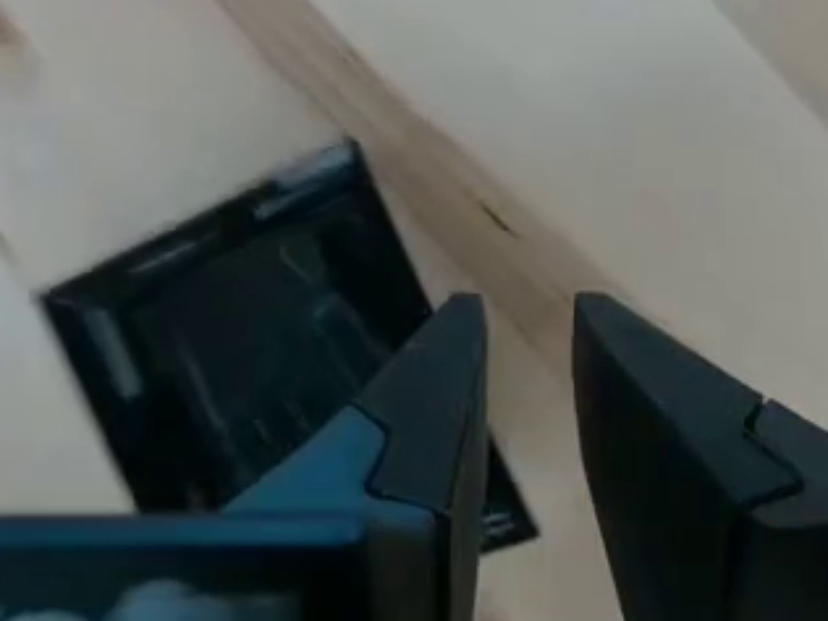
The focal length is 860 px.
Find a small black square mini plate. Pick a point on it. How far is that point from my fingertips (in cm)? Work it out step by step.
Where the fingertips would meet: pixel (550, 339), depth ≈ 10.9 cm
Small black square mini plate: pixel (221, 373), depth ≈ 13.6 cm
Forward = object depth - fingertip depth = 13.6 - 10.9 = 2.7 cm
Right of the fingertips ≈ -5.0 cm
Down from the fingertips ≈ 1.0 cm
Total distance = sqrt(forward^2 + right^2 + down^2) = sqrt(2.7^2 + (-5.0)^2 + 1.0^2) = 5.8 cm
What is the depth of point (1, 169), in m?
0.157
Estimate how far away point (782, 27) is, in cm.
11.9
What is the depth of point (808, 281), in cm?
12.2
